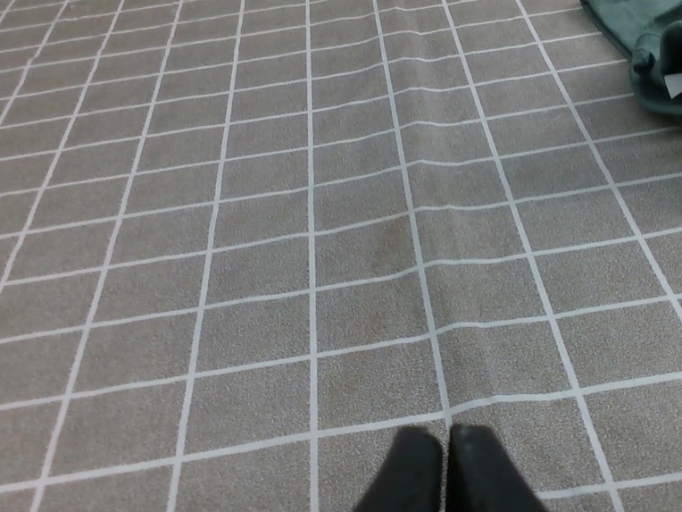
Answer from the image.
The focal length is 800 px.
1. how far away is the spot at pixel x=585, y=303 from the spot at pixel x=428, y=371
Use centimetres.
The distance is about 6.9 cm.
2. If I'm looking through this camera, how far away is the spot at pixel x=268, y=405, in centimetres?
29.8 cm or so.
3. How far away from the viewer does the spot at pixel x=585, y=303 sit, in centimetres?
About 30.9 cm.
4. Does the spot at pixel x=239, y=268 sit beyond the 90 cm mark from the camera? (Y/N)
N
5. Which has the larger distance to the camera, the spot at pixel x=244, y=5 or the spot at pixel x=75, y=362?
Farther: the spot at pixel x=244, y=5
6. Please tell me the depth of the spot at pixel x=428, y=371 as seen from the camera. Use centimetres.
The depth is 29.7 cm.
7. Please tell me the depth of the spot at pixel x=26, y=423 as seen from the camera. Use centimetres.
Estimated at 31.6 cm.
